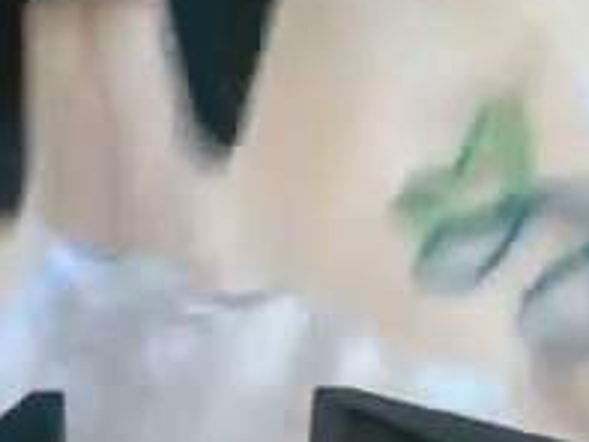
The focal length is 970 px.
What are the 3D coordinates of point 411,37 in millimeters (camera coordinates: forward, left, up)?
(502, -54, 90)

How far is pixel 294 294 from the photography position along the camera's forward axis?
363mm

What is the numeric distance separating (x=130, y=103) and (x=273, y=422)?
0.685 feet

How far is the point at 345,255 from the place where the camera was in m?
0.380

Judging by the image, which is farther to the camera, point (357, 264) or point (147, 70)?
point (147, 70)

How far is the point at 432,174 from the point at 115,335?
0.492 feet

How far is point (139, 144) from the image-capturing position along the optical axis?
0.442 meters

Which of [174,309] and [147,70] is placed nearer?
[174,309]

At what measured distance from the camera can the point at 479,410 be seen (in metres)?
0.321

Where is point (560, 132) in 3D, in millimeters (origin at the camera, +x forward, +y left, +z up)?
(434, -107, 36)

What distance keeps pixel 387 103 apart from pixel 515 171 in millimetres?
72

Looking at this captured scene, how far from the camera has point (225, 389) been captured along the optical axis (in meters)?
0.329

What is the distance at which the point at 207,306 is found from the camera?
36.0 centimetres

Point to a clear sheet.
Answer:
(139, 389)

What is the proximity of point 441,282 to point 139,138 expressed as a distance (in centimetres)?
15.7

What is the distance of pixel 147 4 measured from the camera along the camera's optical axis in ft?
1.799

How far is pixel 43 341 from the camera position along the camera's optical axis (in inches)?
13.65
